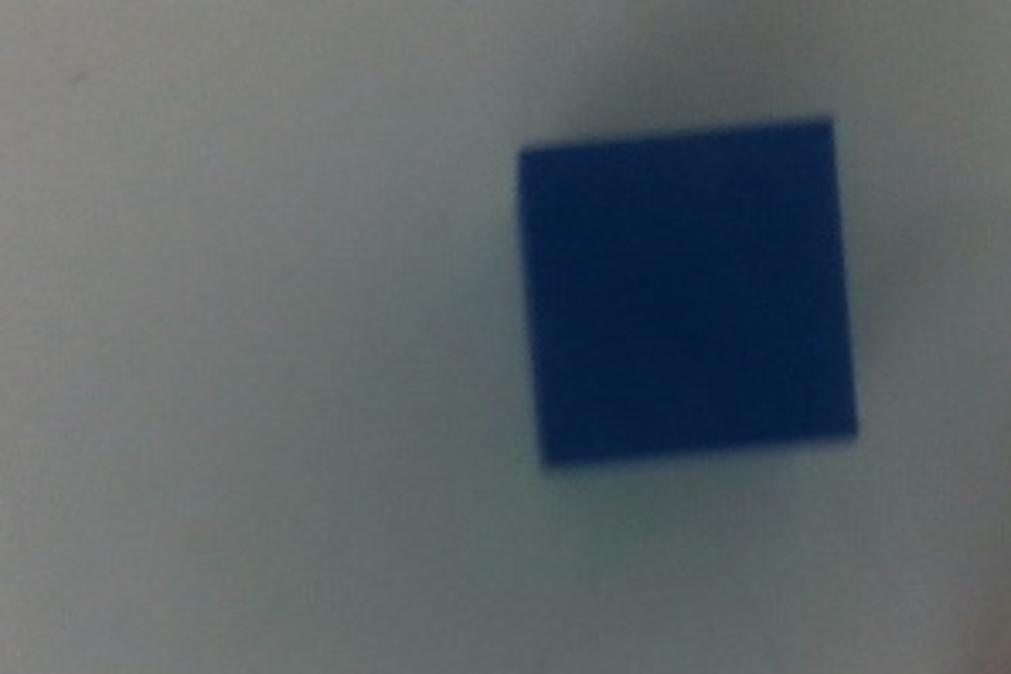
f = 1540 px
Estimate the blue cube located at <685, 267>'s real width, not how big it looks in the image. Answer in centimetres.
I'd estimate 4.9 cm.
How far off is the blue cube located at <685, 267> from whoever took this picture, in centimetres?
Maybe 23.5 cm.
